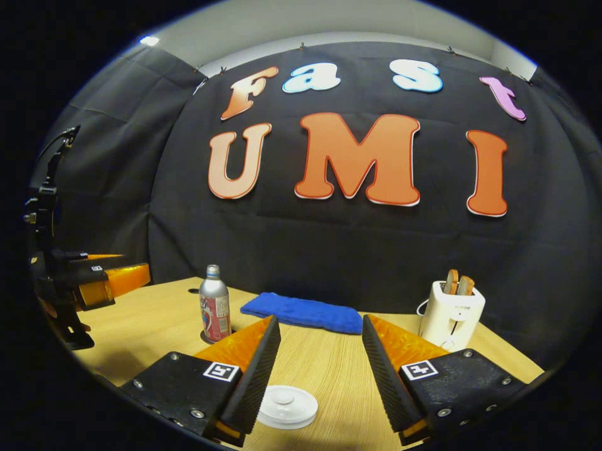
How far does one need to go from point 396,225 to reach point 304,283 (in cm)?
37.6

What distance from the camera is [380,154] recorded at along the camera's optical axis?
52.3 cm

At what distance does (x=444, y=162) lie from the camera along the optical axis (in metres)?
0.441

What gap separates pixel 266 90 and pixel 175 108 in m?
0.672

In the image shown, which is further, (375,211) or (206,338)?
(375,211)

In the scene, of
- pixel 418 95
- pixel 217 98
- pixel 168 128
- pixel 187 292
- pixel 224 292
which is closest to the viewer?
pixel 224 292

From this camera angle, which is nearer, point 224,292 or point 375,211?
point 224,292

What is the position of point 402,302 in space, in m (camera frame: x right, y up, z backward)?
(0.325, -0.284, -0.547)

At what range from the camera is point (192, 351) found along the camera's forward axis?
0.313m

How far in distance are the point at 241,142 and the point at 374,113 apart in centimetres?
51.3

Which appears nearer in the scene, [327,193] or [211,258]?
[327,193]

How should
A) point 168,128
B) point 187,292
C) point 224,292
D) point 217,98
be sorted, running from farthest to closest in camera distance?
1. point 168,128
2. point 217,98
3. point 187,292
4. point 224,292

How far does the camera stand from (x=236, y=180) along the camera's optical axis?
733 mm

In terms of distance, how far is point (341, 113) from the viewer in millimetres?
563

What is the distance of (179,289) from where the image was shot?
0.671 metres

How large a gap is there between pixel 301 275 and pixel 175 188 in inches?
31.55

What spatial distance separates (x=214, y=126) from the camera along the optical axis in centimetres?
77.8

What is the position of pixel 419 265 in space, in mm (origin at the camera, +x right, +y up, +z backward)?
(353, -137, -512)

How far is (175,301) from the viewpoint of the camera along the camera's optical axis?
55.1 centimetres

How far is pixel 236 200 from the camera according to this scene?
734mm

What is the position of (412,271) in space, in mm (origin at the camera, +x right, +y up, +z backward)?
(336, -158, -523)

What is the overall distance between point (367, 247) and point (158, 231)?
3.233 feet

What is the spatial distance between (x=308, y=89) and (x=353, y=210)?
0.566m
